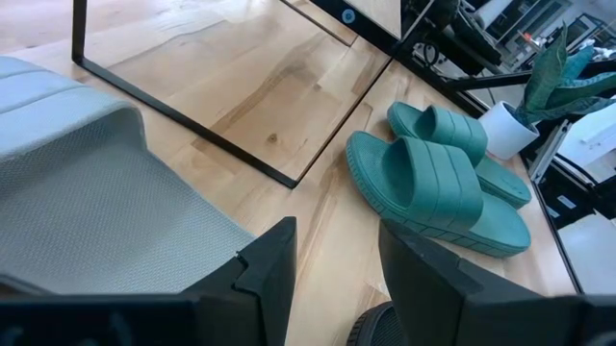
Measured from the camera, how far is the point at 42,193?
0.508 ft

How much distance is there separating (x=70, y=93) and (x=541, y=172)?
728 millimetres

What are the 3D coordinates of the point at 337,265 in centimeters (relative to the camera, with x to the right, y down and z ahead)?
(1.9, 6.4, 22.2)

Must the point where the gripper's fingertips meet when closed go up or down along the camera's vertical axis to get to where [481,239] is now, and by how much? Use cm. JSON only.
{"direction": "down", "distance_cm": 4.9}

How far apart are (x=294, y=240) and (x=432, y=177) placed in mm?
231

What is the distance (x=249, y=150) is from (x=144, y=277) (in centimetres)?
13.1

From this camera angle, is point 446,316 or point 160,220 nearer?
point 446,316

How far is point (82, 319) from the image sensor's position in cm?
3.6

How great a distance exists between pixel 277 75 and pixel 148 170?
205 millimetres

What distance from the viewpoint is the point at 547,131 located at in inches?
25.56

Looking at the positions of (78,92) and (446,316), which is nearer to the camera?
(446,316)

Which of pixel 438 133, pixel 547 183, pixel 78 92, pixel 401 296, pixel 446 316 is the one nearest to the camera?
pixel 446 316

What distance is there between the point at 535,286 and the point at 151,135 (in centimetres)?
42.1

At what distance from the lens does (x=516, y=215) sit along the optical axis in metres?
0.396

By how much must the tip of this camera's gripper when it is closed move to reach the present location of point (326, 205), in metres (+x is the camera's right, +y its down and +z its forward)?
(0.003, 0.005, 0.147)

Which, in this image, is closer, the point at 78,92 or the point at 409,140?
the point at 78,92

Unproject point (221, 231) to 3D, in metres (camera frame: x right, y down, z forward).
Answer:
(-0.054, 0.033, 0.188)

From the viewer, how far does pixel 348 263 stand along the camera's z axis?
230 mm

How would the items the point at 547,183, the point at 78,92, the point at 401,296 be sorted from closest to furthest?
the point at 401,296 < the point at 78,92 < the point at 547,183

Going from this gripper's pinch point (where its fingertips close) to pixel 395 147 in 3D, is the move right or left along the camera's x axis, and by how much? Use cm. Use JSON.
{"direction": "right", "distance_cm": 7.9}

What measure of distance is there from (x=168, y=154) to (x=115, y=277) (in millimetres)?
89

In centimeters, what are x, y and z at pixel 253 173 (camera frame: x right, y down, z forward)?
(-4.4, -0.2, 23.9)

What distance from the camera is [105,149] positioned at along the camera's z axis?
0.181m

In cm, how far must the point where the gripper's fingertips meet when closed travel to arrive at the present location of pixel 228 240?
10.0

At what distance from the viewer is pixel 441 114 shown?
370 mm

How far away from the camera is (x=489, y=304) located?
51 millimetres

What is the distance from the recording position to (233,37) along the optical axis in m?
0.352
